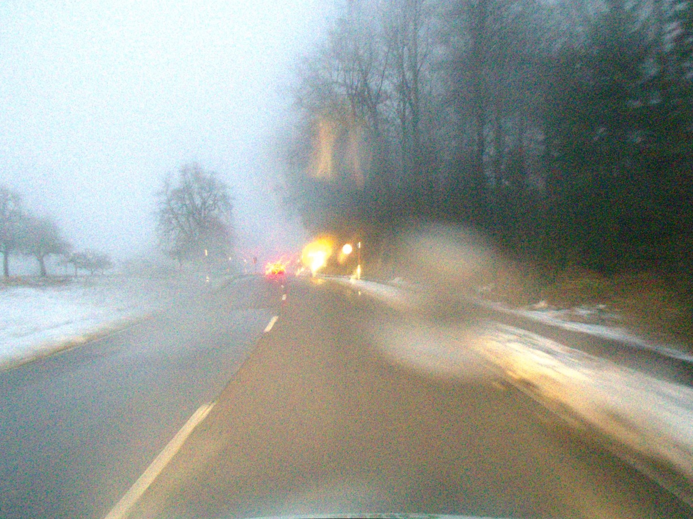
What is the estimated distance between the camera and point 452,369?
32.0 ft

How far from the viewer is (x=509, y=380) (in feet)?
29.3

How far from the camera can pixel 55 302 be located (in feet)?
88.0

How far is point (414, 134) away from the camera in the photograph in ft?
159

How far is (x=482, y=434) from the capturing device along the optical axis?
617cm

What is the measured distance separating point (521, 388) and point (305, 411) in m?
2.78

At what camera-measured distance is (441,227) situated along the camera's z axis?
40497 millimetres

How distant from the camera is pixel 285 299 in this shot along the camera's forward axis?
27.9 metres

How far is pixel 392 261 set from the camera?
51.7 m

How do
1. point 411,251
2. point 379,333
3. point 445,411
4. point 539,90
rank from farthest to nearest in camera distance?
point 411,251
point 539,90
point 379,333
point 445,411

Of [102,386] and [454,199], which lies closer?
[102,386]

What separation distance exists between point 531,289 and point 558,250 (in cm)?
313

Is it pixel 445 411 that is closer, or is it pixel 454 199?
pixel 445 411

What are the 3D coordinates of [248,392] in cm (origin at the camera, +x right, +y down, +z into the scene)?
(-114, 149, 819)

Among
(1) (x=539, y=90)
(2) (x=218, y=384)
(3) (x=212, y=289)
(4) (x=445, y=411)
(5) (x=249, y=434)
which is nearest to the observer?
(5) (x=249, y=434)

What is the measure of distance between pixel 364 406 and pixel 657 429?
285 centimetres

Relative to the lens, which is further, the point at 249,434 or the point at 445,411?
the point at 445,411

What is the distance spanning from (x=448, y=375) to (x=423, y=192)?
36483 millimetres

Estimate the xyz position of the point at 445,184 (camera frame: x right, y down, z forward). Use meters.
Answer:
(5.84, -4.22, 41.43)

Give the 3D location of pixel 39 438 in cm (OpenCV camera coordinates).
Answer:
(-277, 154, 632)

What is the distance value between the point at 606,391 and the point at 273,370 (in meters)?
4.70

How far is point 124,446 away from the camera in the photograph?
590cm

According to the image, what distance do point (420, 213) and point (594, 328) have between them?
3088 centimetres
